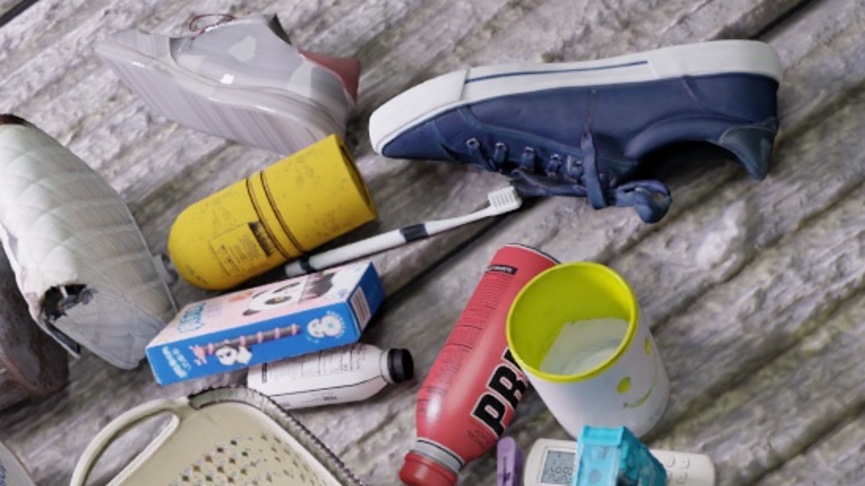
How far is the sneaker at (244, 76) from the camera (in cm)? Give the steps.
Opposite edges: (101, 39), (352, 116)
Real size parallel to the image plane: about 20.9 cm
Size in pixels = sqrt((352 - 101)^2 + (116 - 39)^2) = 263 px
Focal length: about 1450 px
Distance from the camera = focal length * real size / size in pixels = 1450 * 20.9 / 263 = 115.2 cm
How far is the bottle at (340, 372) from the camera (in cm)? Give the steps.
Opposite edges: (251, 388), (410, 352)
Real size parallel to the image plane: about 11.4 cm
Size in pixels = sqrt((410 - 251)^2 + (388 - 352)^2) = 163 px
Distance from the camera = focal length * real size / size in pixels = 1450 * 11.4 / 163 = 101.4 cm
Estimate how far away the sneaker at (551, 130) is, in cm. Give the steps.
Opposite edges: (374, 148), (777, 102)
Real size parallel to the image plane: about 28.3 cm
Size in pixels = sqrt((777 - 374)^2 + (148 - 102)^2) = 406 px
Distance from the camera = focal length * real size / size in pixels = 1450 * 28.3 / 406 = 101.1 cm
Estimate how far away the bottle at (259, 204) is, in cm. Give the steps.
Opposite edges: (172, 267), (361, 174)
Real size parallel to the image plane: about 15.7 cm
Size in pixels = sqrt((361 - 172)^2 + (267 - 174)^2) = 211 px
Distance from the camera = focal length * real size / size in pixels = 1450 * 15.7 / 211 = 107.9 cm
